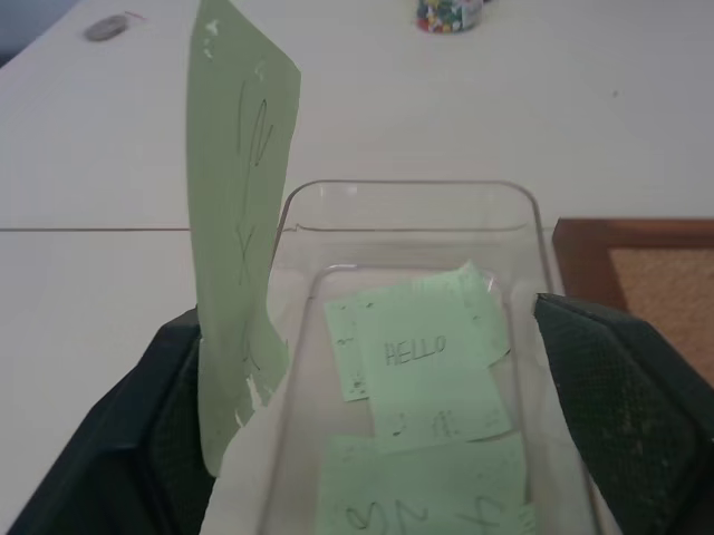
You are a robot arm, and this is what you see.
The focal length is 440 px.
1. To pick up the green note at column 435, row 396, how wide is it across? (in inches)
1.8 in.
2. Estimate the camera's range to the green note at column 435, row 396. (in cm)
17.7 cm.
